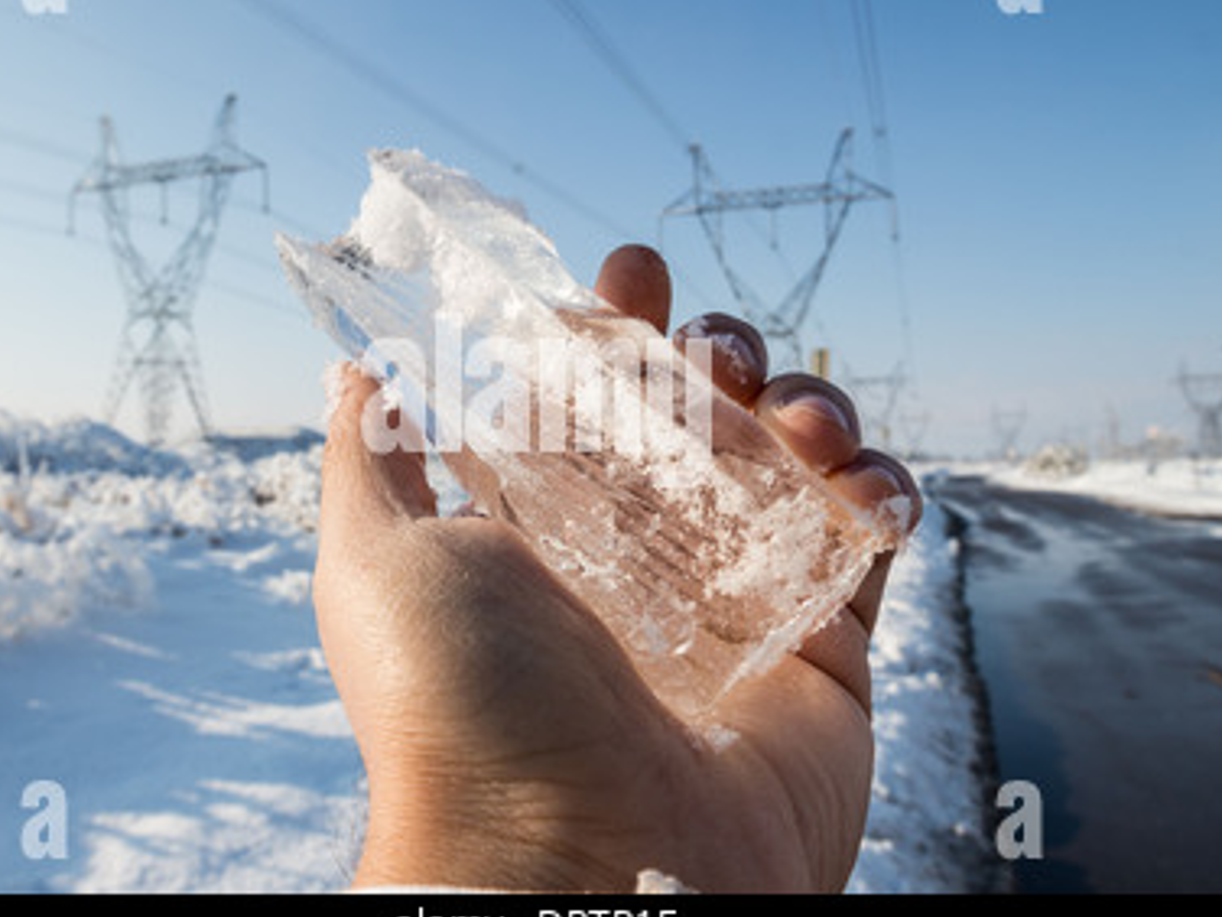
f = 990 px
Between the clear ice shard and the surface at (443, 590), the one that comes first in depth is the surface at (443, 590).
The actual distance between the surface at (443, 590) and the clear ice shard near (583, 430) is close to four centimetres.
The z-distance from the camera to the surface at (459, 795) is thirteen centimetres.
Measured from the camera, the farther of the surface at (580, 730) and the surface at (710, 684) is the surface at (710, 684).
